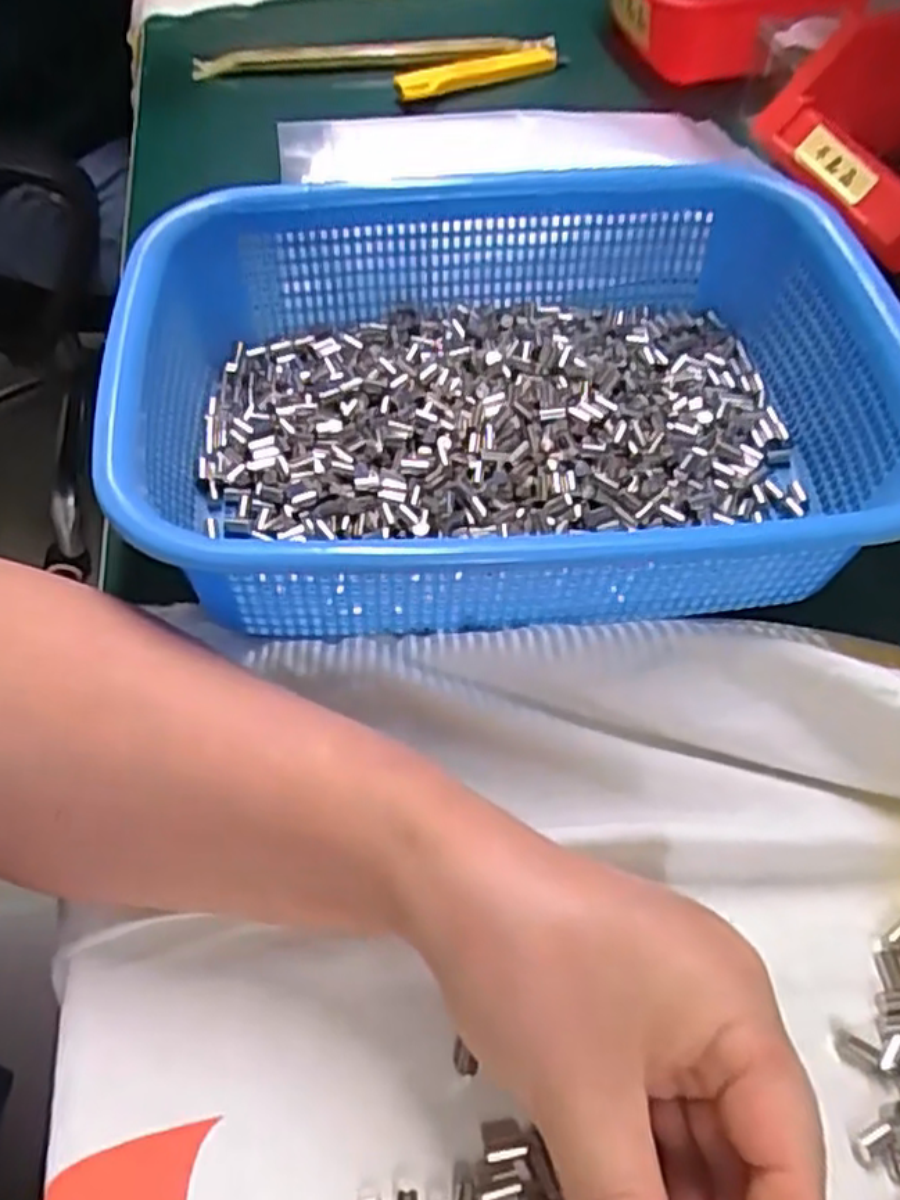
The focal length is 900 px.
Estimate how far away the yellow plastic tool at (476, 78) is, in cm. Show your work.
Edges: (396, 91), (557, 55)
Real size across the view ≈ 10.7 cm
Size in pixels = sqrt((557 - 396)^2 + (91 - 55)^2) = 165 px
Depth = focal length * real size / size in pixels = 900 * 10.7 / 165 = 58.4 cm
